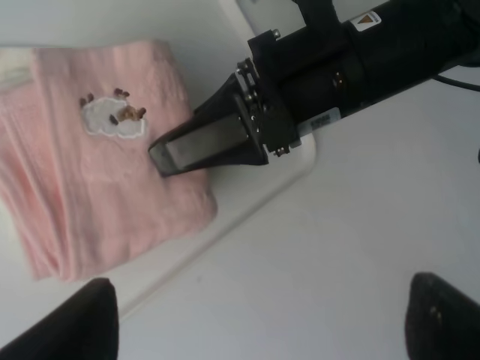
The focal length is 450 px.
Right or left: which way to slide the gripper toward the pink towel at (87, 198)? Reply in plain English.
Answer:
The lateral correction needed for the pink towel at (87, 198) is to the left.
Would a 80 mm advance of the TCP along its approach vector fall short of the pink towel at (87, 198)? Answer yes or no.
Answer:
yes
